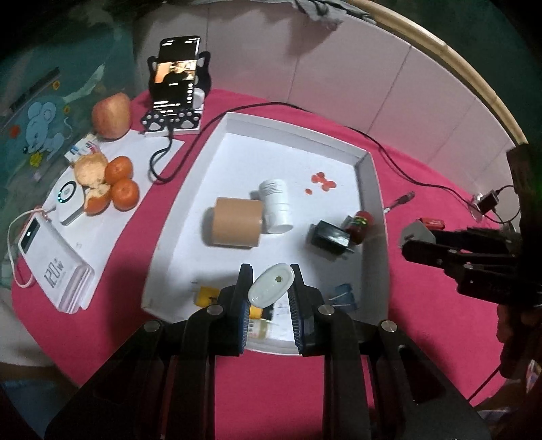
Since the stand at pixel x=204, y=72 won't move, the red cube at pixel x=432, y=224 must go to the left in the image to meet it.
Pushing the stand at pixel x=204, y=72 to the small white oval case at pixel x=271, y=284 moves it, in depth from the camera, closer
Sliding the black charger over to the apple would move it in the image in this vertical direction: up.
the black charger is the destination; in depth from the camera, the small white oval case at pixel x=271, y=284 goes farther
